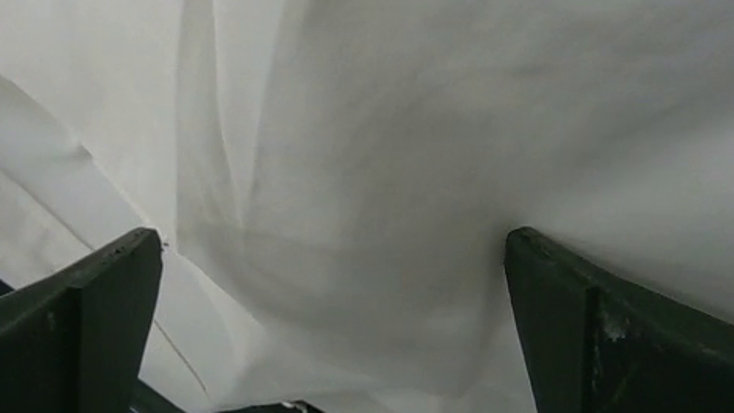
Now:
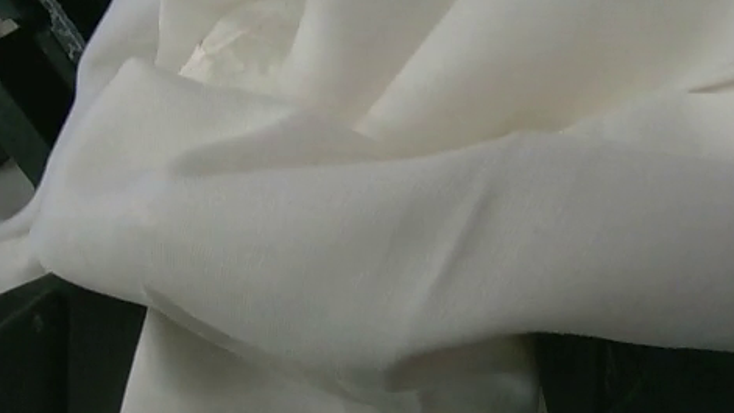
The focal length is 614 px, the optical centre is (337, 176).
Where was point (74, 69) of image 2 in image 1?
out of view
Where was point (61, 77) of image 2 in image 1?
out of view
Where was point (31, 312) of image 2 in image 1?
on the gripper
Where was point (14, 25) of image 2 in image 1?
out of view
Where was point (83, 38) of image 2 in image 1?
out of view
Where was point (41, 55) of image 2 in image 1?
out of view
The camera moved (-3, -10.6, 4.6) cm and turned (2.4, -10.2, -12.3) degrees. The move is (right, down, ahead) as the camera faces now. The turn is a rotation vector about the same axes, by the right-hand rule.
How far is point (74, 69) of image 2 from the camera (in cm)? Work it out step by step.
Same point in image 1: out of view, so can't triangulate
Depth ≈ 13.3 cm
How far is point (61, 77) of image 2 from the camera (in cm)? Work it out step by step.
Same point in image 1: out of view, so can't triangulate
Depth ≈ 13.4 cm
